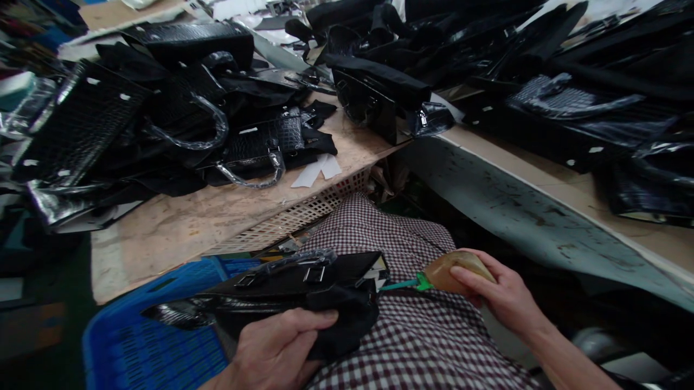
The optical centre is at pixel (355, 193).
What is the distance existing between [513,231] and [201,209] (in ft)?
2.502

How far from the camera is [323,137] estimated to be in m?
0.419

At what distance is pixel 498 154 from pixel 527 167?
6.0 centimetres

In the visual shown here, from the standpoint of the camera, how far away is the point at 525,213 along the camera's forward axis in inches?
14.23

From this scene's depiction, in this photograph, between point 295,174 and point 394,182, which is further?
point 394,182

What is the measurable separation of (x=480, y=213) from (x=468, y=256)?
31.5 centimetres

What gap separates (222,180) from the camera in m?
0.389

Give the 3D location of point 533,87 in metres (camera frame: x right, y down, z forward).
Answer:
(0.343, -0.272, 0.327)

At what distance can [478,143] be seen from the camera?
371 mm

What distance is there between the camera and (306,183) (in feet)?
1.275

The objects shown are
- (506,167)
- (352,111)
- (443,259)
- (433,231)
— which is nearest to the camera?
(443,259)

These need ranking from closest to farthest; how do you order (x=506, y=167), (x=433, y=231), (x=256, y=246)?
(x=506, y=167) < (x=433, y=231) < (x=256, y=246)

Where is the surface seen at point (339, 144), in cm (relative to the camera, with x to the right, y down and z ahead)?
(-4.6, -16.8, 44.1)

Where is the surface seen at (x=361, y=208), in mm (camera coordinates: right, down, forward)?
(12, 60, 500)

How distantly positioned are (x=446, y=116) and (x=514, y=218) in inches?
13.66

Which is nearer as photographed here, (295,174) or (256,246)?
(295,174)

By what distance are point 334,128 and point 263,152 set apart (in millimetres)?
224

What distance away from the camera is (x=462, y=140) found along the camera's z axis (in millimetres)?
379

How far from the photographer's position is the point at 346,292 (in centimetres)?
17.6

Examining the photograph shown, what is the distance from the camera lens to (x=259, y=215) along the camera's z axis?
36.3cm

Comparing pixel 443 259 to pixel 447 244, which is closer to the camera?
pixel 443 259

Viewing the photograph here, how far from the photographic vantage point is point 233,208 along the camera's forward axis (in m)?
0.376

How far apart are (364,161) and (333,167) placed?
77 mm
